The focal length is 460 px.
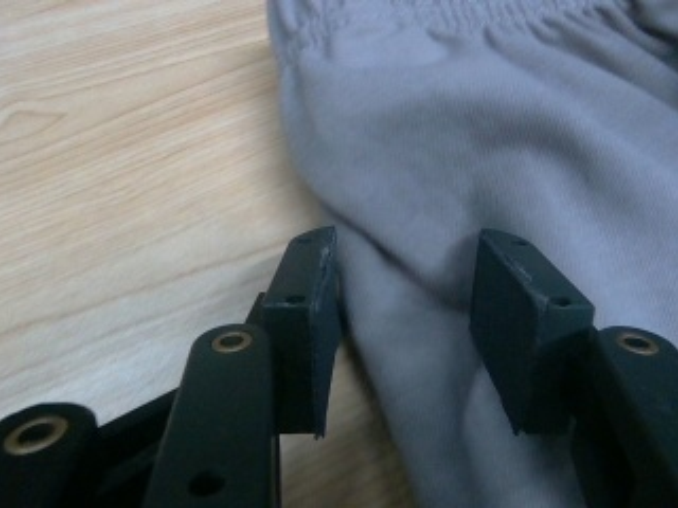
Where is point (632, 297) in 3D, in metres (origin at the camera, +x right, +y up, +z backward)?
(0.063, -0.009, -0.094)

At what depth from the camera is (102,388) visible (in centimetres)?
10.3

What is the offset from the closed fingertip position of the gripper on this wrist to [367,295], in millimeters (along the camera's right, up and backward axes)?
(-10, -1, 16)

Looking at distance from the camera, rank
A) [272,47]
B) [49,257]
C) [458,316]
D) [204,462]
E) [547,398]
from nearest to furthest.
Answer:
[204,462] < [547,398] < [458,316] < [49,257] < [272,47]

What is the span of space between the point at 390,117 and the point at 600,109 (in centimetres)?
6.0

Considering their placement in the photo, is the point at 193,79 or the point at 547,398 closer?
the point at 547,398

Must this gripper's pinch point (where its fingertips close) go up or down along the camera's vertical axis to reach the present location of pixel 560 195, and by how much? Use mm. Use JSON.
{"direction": "up", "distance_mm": 21}

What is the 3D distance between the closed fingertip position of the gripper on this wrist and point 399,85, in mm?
49

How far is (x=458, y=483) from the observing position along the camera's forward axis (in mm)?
80

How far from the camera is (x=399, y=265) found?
0.100m

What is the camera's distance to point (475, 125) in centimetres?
10.7

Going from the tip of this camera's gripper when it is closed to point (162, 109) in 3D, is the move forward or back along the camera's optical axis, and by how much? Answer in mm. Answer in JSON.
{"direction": "forward", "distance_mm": 28}

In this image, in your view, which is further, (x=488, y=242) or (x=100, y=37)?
(x=100, y=37)

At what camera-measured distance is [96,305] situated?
0.112 m

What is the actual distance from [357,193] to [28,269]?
0.083 m

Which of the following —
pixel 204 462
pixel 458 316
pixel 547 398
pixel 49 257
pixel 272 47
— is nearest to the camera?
pixel 204 462

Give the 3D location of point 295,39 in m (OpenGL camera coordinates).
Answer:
(-0.012, 0.063, -0.134)

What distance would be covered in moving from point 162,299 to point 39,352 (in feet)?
0.092

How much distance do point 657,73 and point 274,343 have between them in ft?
0.440

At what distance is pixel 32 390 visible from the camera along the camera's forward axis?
0.103 metres

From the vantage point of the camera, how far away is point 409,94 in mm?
111

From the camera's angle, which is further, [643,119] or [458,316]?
[643,119]

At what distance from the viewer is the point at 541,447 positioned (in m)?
0.076

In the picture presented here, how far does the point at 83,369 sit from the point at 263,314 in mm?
58

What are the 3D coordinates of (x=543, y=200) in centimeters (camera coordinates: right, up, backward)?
(4.6, 1.2, -10.0)

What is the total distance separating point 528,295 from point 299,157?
61mm

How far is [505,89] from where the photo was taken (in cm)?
11.0
